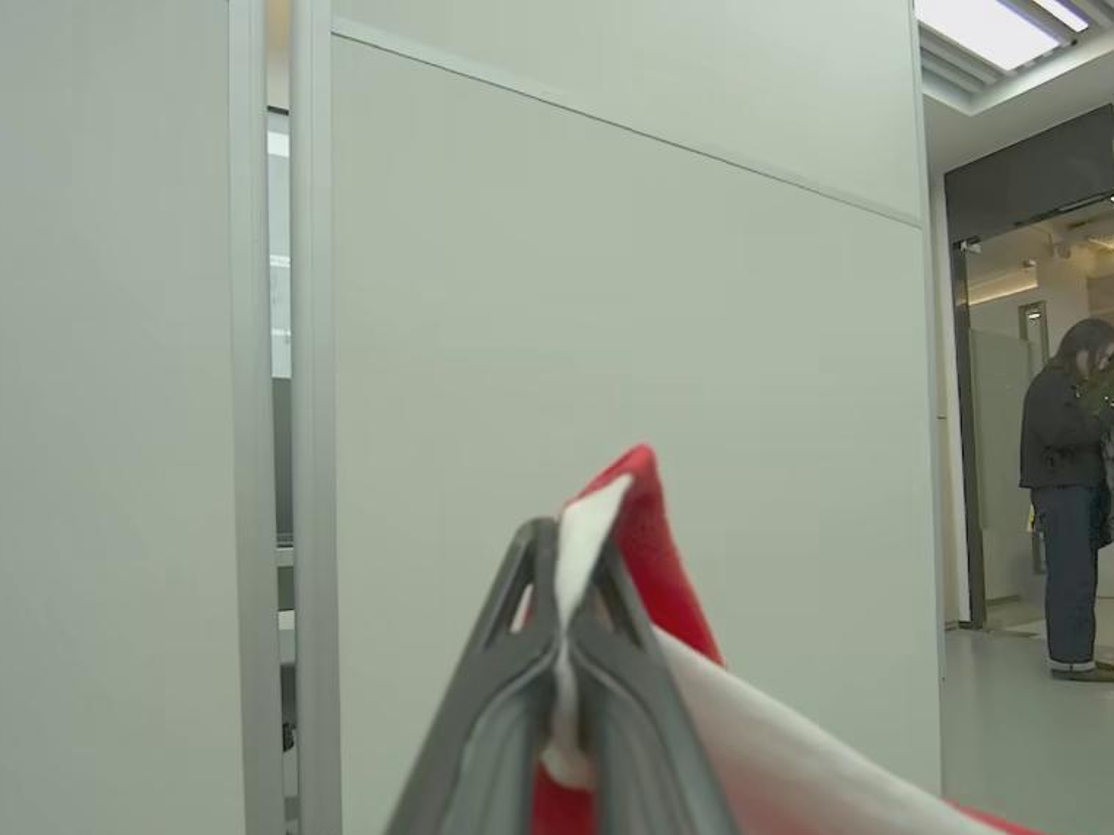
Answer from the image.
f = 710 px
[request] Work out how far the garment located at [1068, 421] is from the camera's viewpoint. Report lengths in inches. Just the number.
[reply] 121.3
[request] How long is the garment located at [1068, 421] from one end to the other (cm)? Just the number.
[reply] 49.5
